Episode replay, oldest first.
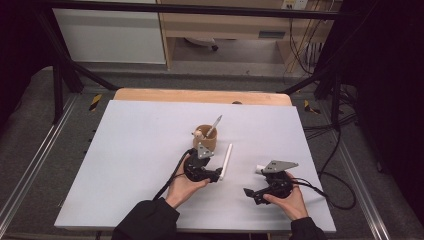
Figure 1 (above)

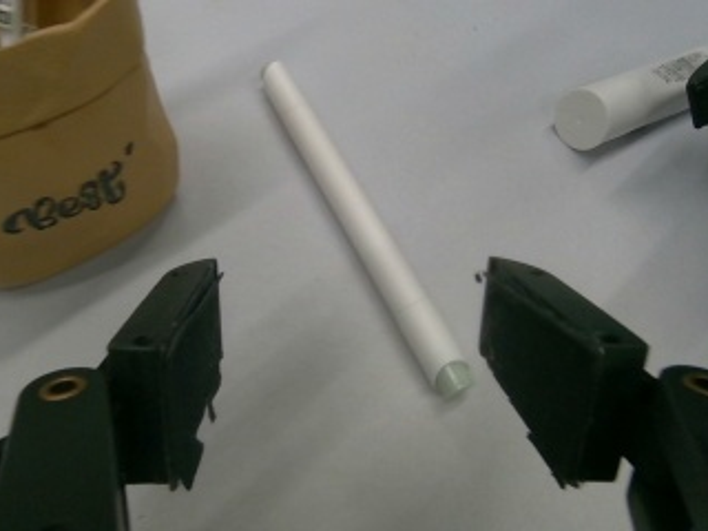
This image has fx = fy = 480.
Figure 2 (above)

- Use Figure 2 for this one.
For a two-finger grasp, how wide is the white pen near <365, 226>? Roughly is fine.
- about 12 millimeters
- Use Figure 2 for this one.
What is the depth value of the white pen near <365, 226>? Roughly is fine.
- about 160 millimeters
